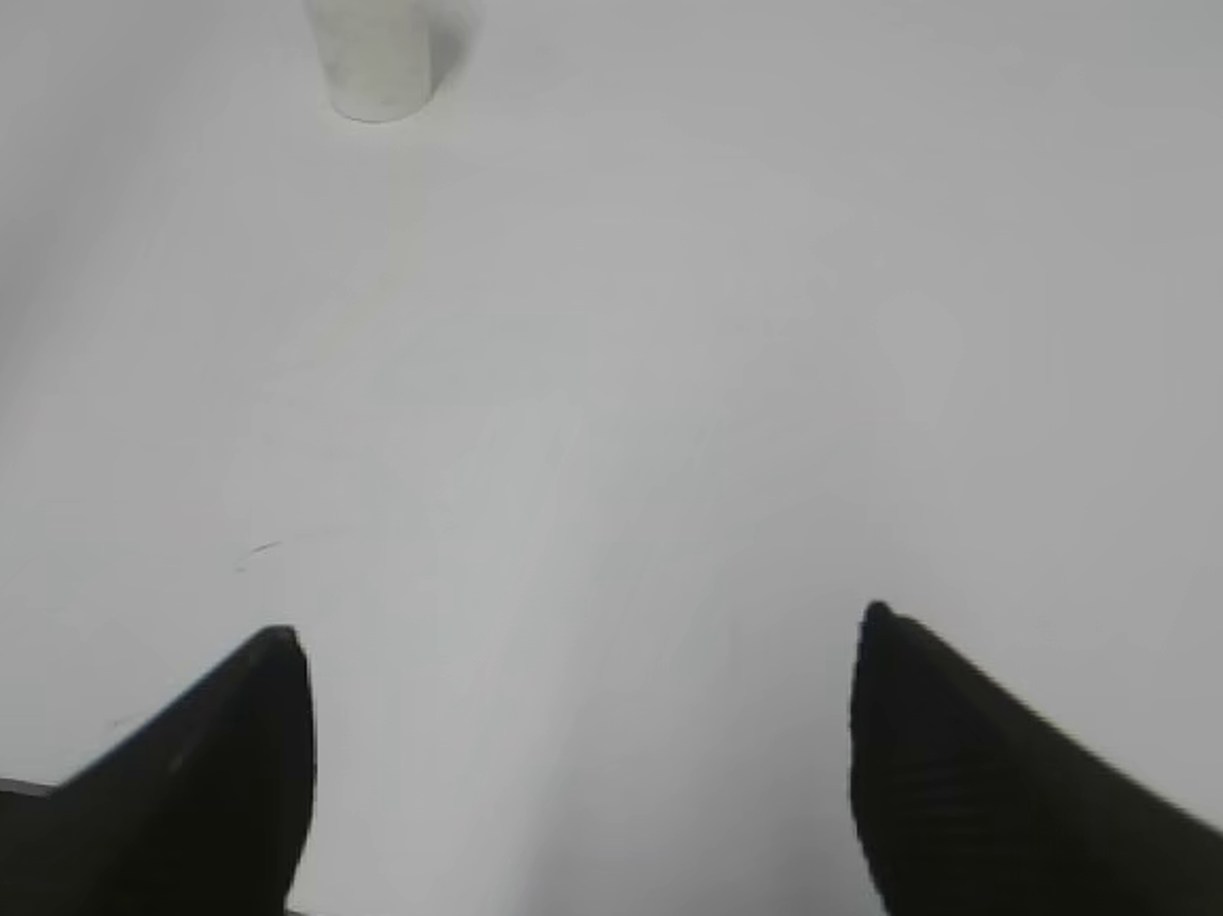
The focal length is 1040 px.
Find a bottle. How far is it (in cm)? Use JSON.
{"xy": [369, 41], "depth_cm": 49.0}
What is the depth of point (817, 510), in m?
0.392
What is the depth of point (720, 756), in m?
0.338
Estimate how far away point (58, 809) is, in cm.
8.1
